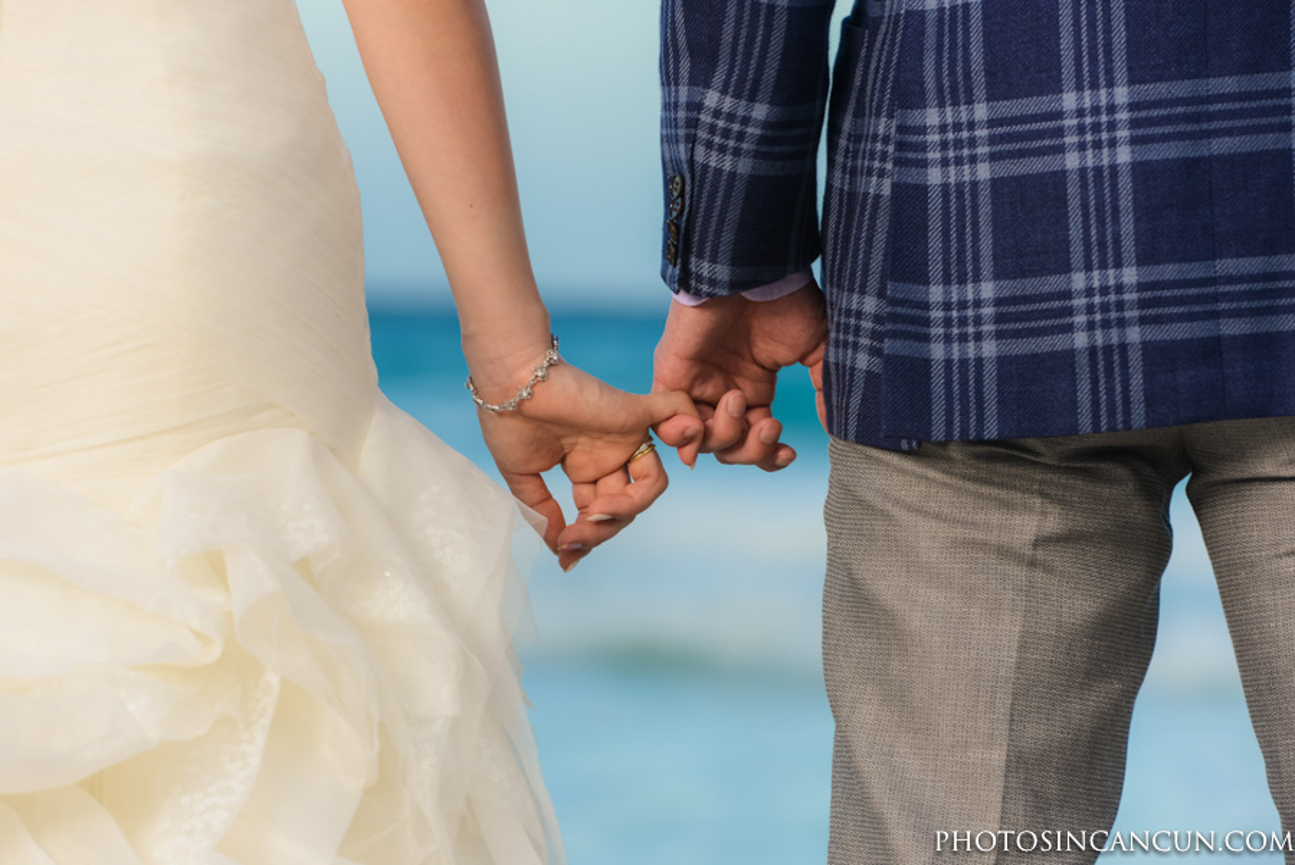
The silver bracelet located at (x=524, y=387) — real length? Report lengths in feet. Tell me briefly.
Maybe 0.2 feet.

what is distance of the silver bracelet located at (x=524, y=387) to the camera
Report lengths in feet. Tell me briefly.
4.3 feet, roughly.

